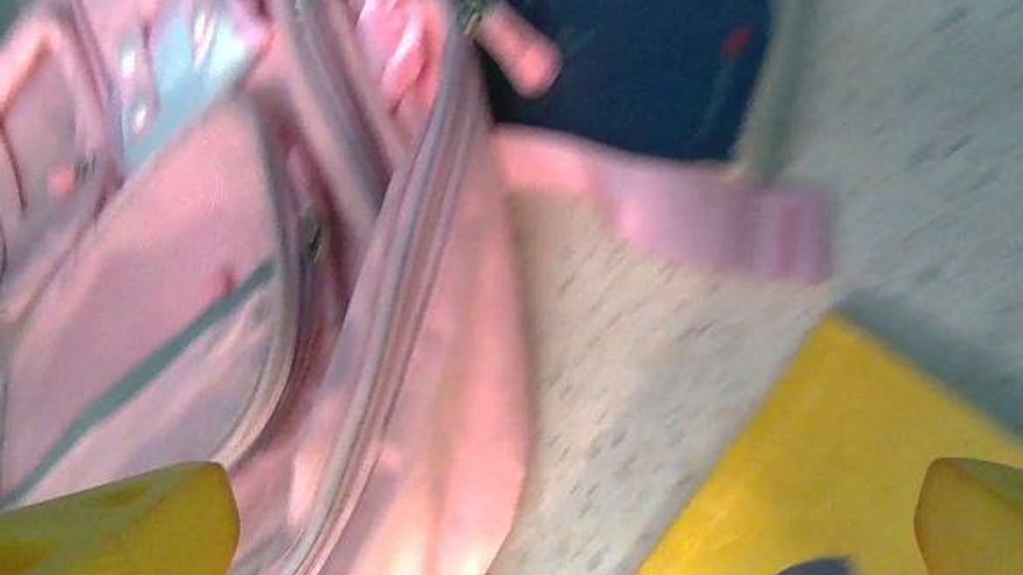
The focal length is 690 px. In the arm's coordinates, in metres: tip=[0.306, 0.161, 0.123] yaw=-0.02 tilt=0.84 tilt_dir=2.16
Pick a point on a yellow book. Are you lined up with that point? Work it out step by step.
Yellow book: at (878, 516)
Spot straight below the gripper: (783, 440)
Error right in the image ≈ 0.021 m
Error up in the image ≈ -0.017 m
Image right, in the arm's axes = (cos(yaw), sin(yaw)) = (cos(-0.02), sin(-0.02)) = (1.000, -0.020)
Image up, in the arm's axes = (-sin(yaw), cos(yaw)) = (0.020, 1.000)
Move = error right × image right + error up × image up = 0.021 × (1.000, -0.020) + (-0.017) × (0.020, 1.000) = (0.021, -0.017) m
New position = tip + move = (0.306, 0.161) + (0.021, -0.017) = (0.327, 0.144) m
Distance to move = √(0.021² + (-0.017)²) = 0.027 m
Lined up (within 0.02 m)? 0.027 ≥ 0.02, so no
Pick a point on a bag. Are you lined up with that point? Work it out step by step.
Bag: at (264, 270)
Spot straight below the gripper: (783, 440)
Error right in the image ≈ -0.151 m
Error up in the image ≈ 0.051 m
Image right, in the arm's axes = (cos(yaw), sin(yaw)) = (cos(-0.02), sin(-0.02)) = (1.000, -0.020)
Image up, in the arm's axes = (-sin(yaw), cos(yaw)) = (0.020, 1.000)
Move = error right × image right + error up × image up = -0.151 × (1.000, -0.020) + 0.051 × (0.020, 1.000) = (-0.150, 0.054) m
New position = tip + move = (0.306, 0.161) + (-0.150, 0.054) = (0.156, 0.215) m
Distance to move = √((-0.150)² + 0.054²) = 0.159 m
Lined up (within 0.02 m)? 0.159 ≥ 0.02, so no
